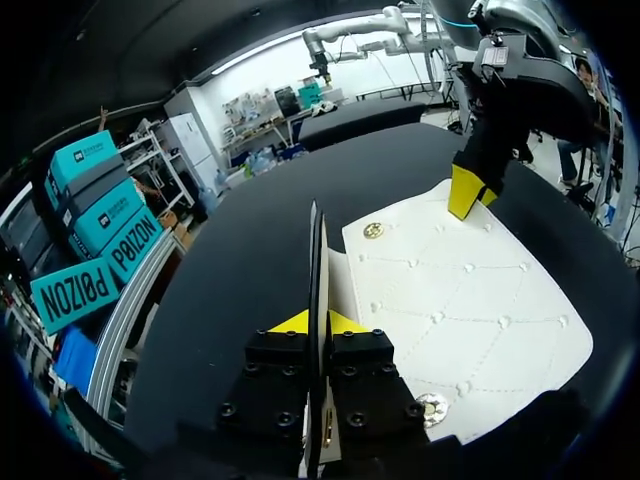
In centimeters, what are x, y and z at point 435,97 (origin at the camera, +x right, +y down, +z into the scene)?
(246.8, -299.8, 326.5)

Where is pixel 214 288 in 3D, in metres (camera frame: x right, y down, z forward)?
(-0.155, 0.074, 0.280)

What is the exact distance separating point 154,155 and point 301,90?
10.207ft

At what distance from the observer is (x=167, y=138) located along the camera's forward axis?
2.923 m

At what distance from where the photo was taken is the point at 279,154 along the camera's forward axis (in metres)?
4.040

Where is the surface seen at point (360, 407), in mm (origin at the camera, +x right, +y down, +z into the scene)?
(13, 53, 50)

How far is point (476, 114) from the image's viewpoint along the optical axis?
11.2 centimetres

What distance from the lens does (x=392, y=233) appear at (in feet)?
0.554

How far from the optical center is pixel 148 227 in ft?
2.296

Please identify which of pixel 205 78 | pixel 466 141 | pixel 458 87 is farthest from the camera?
pixel 205 78

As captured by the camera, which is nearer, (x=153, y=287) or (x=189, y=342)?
(x=189, y=342)

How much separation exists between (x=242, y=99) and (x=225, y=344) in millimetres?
5237

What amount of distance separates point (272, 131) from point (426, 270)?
15.627ft

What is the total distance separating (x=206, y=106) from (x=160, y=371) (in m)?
5.486

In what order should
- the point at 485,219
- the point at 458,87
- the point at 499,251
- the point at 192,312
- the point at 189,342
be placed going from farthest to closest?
the point at 458,87, the point at 192,312, the point at 189,342, the point at 485,219, the point at 499,251

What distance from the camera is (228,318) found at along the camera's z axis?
224 millimetres

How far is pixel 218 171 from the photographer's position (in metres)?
4.095

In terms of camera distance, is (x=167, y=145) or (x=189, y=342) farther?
(x=167, y=145)

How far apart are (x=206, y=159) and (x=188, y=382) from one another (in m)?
4.631

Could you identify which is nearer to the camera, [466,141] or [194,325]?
[194,325]

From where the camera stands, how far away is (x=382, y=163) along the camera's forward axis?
393mm

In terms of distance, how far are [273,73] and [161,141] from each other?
2.774 metres

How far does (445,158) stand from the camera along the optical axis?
0.324m
